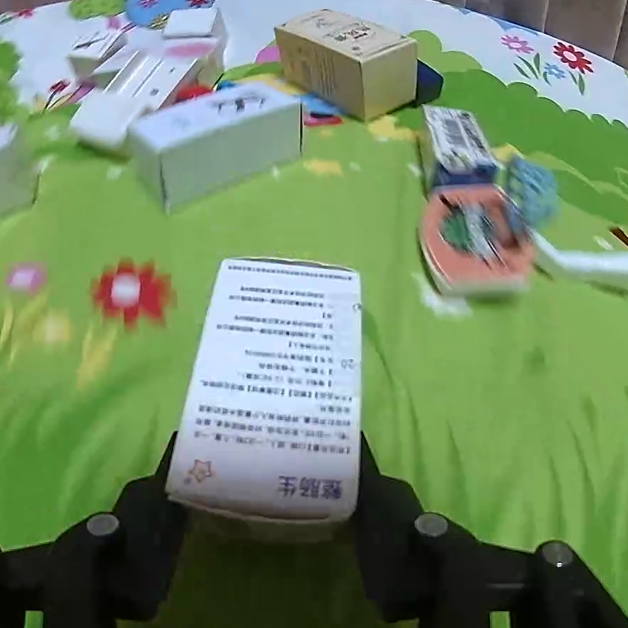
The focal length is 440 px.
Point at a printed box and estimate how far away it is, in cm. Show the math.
Location: (277, 384)
Edge pixels: (190, 378), (360, 405)
Size in pixels = √((360 − 190)² + (405 − 378)²) = 172 px
True size ≈ 3.9 cm
Depth = focal length × true size / size in pixels = 440 × 3.9 / 172 = 10.0 cm
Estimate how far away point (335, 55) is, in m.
0.233
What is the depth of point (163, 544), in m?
0.075
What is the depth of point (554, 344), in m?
0.146
